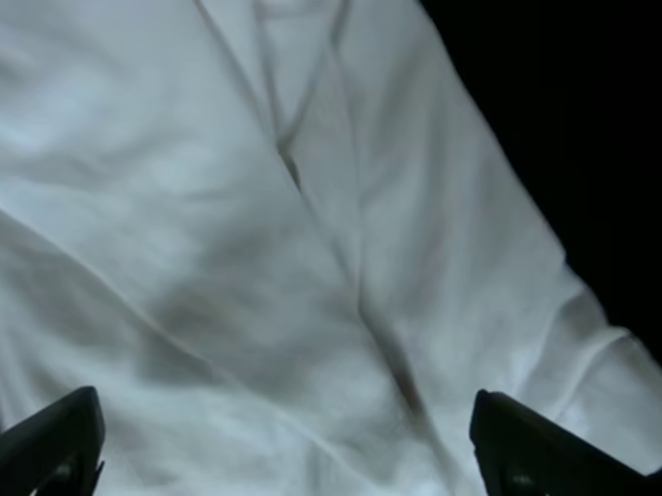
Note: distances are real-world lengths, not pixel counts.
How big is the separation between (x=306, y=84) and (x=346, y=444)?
3.89 inches

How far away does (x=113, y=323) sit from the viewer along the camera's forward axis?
0.115 metres

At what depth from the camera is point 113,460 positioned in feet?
0.411

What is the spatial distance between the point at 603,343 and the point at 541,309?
0.076 feet

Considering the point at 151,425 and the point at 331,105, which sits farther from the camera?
the point at 151,425

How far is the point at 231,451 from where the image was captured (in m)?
0.129

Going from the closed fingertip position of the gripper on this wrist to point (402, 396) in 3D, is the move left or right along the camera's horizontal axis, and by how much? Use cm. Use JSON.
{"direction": "right", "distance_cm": 2.7}

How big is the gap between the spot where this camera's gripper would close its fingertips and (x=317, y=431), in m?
0.038

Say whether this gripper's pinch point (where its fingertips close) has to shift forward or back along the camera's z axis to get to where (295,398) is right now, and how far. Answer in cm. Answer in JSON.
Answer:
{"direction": "forward", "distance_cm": 2.9}

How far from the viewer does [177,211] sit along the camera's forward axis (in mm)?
106

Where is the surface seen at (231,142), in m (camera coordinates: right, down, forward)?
(-0.023, -0.024, 0.101)

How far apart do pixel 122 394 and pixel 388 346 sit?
7.5 cm

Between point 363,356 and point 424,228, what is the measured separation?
0.125 feet

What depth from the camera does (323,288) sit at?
116 millimetres

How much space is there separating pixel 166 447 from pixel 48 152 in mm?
86

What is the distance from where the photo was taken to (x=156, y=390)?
12.0cm

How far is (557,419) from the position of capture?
0.138 meters

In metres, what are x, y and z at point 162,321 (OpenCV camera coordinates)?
(-0.045, 0.019, 0.115)

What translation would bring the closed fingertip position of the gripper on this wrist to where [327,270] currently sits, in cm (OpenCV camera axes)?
(0.7, -2.9, 2.0)

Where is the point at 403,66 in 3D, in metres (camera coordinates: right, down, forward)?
(0.017, -0.042, 0.105)

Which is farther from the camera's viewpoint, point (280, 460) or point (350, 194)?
point (280, 460)

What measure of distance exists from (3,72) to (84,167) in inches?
1.15

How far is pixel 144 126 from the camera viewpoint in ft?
0.327

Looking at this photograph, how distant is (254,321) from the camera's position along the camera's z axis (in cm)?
11.7
